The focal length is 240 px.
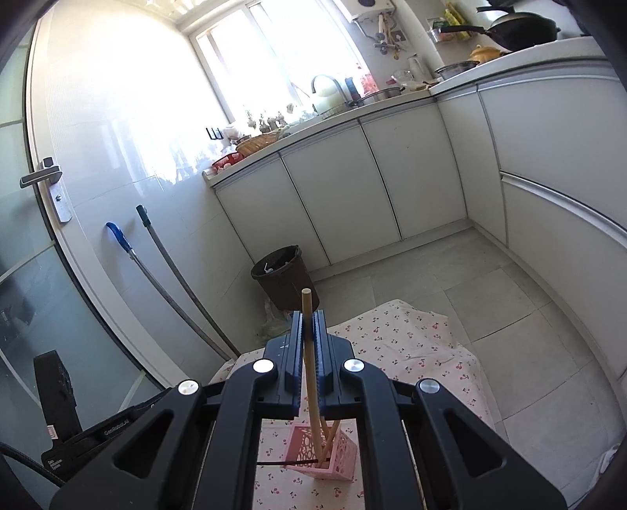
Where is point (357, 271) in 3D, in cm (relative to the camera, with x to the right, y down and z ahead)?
(26.6, 6.8, 132.9)

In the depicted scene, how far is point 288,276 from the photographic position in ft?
3.439

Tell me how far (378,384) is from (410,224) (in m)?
1.226

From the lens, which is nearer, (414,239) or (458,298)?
(458,298)

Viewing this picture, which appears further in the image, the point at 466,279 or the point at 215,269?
the point at 215,269

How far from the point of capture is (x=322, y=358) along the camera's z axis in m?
0.086

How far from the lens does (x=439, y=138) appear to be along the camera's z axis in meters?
0.931

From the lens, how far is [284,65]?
4.432 feet

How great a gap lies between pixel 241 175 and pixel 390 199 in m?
0.744

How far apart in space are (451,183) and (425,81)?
0.646m

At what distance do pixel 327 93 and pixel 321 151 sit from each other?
563 mm

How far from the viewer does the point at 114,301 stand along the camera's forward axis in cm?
42.2

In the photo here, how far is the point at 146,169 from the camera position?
747mm

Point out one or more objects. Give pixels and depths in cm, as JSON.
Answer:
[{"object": "pink holder", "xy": [333, 451], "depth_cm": 23.8}]

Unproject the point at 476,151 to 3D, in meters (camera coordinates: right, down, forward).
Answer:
(0.676, -0.436, 0.734)

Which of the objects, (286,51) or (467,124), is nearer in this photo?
(467,124)

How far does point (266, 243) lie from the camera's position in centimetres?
129.6

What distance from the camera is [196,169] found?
3.559 ft
